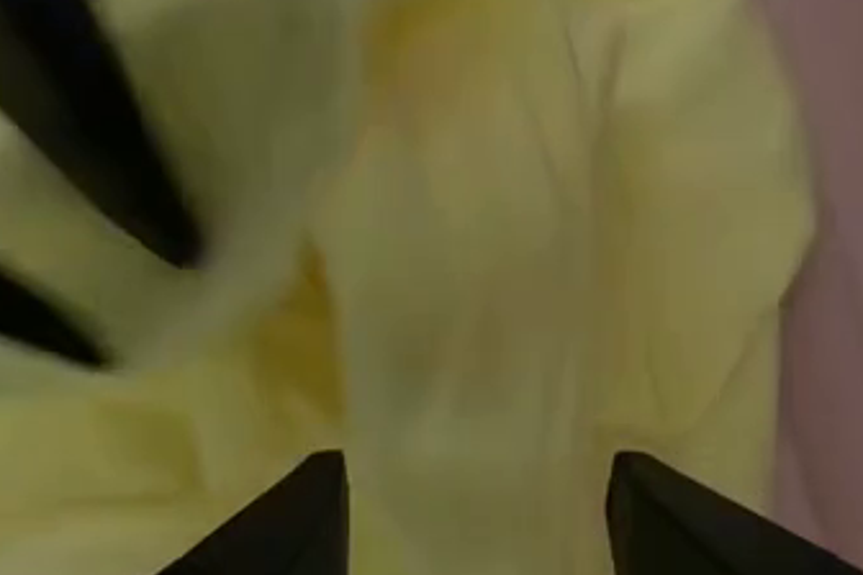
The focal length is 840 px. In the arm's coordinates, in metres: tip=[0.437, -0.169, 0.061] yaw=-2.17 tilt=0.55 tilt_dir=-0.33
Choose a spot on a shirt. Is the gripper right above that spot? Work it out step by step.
Shirt: pixel (468, 419)
Going straight down, the gripper lands at: (492, 488)
Error right in the image ~ -0.005 m
Error up in the image ~ 0.012 m
Image right, in the arm's axes = (cos(yaw), sin(yaw)) = (cos(-2.17), sin(-2.17)) = (-0.564, -0.826)
Image up, in the arm's axes = (-sin(yaw), cos(yaw)) = (0.826, -0.564)
Move = error right * image right + error up * image up = -0.005 * (-0.564, -0.826) + 0.012 * (0.826, -0.564) = (0.013, -0.003) m
New position = tip + move = (0.437, -0.169) + (0.013, -0.003) = (0.450, -0.172) m
Length of the move = sqrt(0.013**2 + (-0.003)**2) = 0.013 m
Lined up (within 0.02 m)? 0.013 < 0.02, so yes
